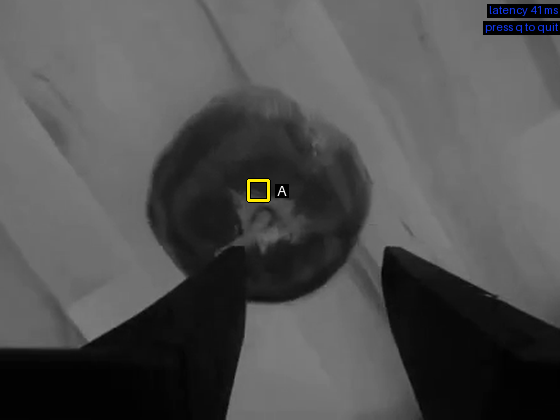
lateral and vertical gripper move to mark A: left 1.7 centimeters / up 1.4 centimeters
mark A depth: 12.2 centimeters
